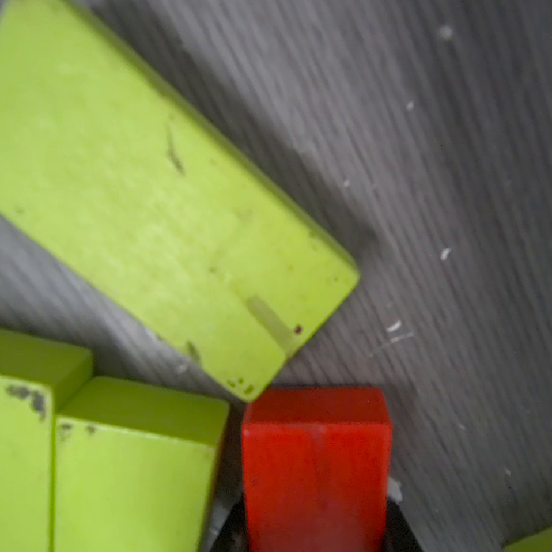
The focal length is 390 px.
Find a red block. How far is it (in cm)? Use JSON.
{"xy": [315, 448], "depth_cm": 7.2}
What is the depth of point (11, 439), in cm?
7.2
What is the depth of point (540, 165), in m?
0.070
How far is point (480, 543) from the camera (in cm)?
9.7
